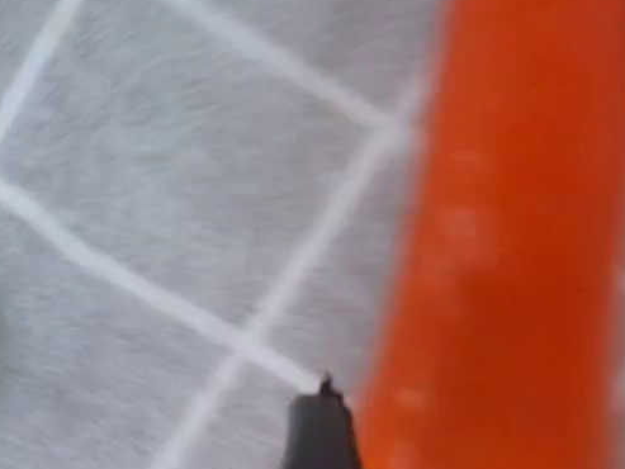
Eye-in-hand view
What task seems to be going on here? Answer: Unclear, perhaps handling something on the surface
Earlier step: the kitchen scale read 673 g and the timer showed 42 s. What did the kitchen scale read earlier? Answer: 673 g
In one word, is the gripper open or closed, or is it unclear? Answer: Unclear
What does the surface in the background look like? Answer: It is a grey surface crossed by white lines in a grid pattern.
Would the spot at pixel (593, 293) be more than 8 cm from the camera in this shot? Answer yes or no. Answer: yes
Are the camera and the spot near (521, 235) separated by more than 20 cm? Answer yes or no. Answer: no
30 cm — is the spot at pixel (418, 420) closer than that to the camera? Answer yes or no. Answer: yes
